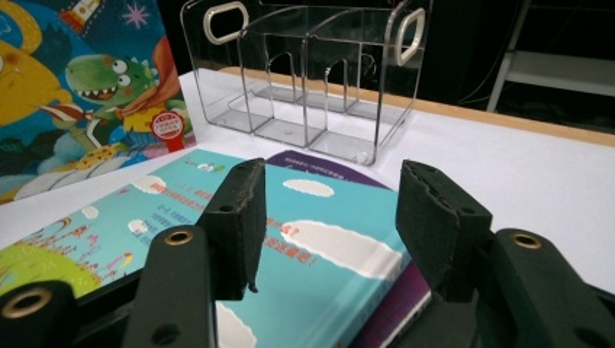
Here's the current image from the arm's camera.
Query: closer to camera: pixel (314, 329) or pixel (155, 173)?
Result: Pixel (314, 329).
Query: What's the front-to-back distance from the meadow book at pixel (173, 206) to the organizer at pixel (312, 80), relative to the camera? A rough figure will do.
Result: Around 4 inches.
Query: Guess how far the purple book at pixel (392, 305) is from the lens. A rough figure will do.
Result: Around 6 inches.
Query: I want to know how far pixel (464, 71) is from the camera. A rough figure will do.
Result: Around 59 inches.
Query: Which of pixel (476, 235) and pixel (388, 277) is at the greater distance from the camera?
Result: Pixel (388, 277).
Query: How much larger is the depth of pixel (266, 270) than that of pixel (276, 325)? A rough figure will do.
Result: Around 1 inch.
